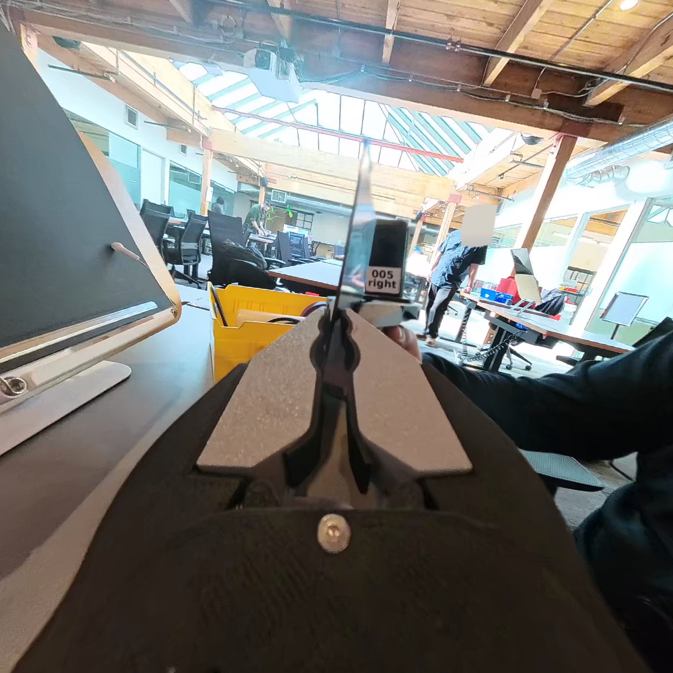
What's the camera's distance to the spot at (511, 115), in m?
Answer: Approx. 3.602 m.
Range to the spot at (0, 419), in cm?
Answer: Approx. 25.0 cm.
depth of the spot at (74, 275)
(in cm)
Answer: Approx. 24.8 cm.
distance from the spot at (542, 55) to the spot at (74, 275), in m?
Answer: Approx. 4.995 m.
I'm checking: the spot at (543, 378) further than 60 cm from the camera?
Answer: No.
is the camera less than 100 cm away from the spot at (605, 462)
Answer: No.
